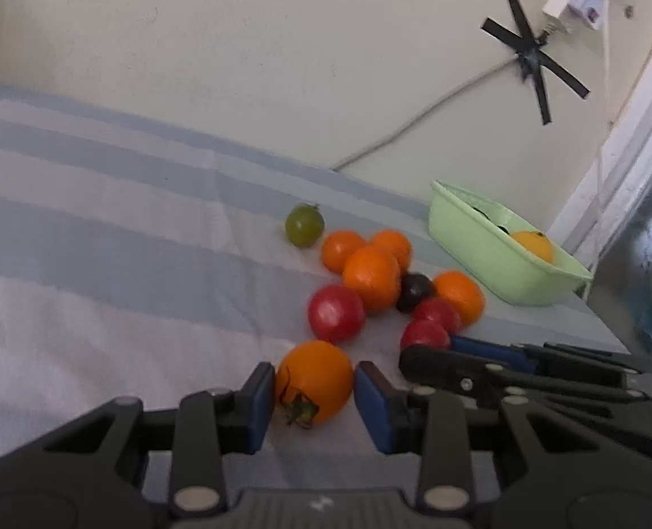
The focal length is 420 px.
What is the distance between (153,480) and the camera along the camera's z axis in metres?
0.110

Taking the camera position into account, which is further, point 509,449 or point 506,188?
point 506,188

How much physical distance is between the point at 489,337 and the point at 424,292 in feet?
0.253

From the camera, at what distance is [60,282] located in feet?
0.510

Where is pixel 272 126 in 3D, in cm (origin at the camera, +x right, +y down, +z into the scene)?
(-5.9, -15.4, 45.1)

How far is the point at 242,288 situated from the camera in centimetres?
21.3

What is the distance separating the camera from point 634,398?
12.7 cm

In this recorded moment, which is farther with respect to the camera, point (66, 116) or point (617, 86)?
point (617, 86)

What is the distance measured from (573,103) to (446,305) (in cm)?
50.5

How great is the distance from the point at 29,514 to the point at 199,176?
0.286 m

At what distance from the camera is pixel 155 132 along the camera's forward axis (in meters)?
0.351

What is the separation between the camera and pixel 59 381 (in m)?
0.121

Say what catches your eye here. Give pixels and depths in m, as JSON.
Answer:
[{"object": "dark stem", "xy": [300, 410], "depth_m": 0.137}, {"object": "blue-and-white striped cloth", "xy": [28, 237], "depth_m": 0.166}]

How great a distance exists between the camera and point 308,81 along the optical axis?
1.407 feet

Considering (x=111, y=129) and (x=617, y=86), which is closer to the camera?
(x=111, y=129)

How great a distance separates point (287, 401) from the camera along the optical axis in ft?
0.456

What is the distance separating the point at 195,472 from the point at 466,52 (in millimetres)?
522

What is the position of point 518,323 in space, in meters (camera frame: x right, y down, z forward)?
(0.168, 0.050, 0.338)
